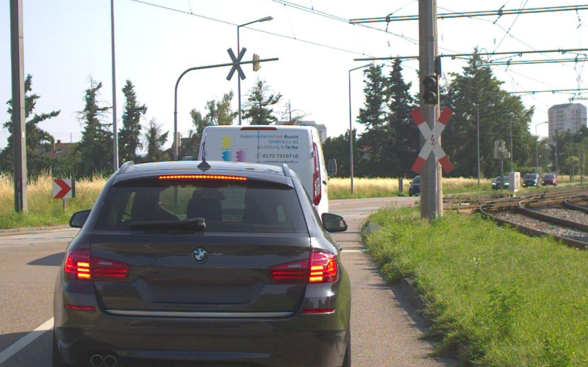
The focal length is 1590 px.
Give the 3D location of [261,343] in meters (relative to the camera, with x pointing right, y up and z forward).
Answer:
(-0.18, -0.90, 9.00)

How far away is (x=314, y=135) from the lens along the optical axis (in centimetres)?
2241

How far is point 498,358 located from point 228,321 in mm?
2476

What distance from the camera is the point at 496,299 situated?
13.8m

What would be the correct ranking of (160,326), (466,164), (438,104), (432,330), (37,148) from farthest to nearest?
(37,148) → (438,104) → (466,164) → (432,330) → (160,326)

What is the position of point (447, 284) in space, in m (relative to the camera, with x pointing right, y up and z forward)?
(1.53, -1.00, 15.85)

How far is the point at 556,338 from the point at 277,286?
107 inches

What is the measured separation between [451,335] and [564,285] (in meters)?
1.99

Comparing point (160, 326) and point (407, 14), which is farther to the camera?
point (407, 14)

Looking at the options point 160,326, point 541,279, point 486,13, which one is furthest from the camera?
point 486,13

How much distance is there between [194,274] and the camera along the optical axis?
28.7ft

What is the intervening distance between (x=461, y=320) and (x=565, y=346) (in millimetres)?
3199

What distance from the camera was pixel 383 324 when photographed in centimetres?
1453

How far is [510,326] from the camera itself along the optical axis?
11.4 m

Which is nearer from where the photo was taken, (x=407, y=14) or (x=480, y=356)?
(x=480, y=356)

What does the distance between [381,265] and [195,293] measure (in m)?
13.4

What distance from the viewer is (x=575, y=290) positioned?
14.0 m

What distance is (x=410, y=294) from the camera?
17584mm

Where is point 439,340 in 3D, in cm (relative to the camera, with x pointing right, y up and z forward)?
(121, -130, 1320)

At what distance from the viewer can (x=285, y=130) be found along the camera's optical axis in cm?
2238

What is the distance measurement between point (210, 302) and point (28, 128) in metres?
31.2

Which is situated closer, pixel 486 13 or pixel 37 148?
pixel 37 148

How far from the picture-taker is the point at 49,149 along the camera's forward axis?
41597 mm
